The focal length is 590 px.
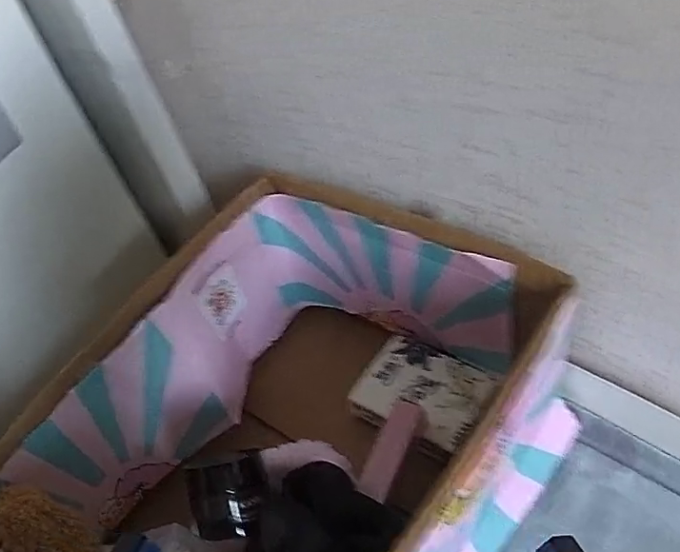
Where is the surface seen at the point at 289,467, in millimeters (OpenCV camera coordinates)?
(-21, 78, 230)

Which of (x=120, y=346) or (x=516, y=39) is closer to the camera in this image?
(x=516, y=39)

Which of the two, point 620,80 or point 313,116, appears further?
point 313,116

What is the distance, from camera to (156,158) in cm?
29.3

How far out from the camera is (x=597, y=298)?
226 mm

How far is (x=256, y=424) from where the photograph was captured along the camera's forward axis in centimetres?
30.7

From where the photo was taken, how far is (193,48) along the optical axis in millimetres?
273

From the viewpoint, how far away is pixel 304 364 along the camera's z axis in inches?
12.78

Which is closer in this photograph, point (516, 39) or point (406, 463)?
point (516, 39)

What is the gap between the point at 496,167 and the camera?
8.56 inches

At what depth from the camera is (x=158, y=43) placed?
28.4 cm

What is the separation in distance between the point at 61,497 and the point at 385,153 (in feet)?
0.72

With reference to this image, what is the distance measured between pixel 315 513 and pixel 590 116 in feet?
0.55

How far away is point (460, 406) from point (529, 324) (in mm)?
55

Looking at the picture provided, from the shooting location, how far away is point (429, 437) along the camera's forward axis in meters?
0.26

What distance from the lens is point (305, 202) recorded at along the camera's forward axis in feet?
0.93

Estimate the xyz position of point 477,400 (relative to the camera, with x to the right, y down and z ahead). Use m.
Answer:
(0.066, 0.058, 0.268)

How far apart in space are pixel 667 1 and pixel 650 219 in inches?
3.16

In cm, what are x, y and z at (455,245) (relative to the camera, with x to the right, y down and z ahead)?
(5.0, -1.4, 25.3)

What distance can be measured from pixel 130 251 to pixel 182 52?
0.12 m

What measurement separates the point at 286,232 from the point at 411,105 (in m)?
0.11
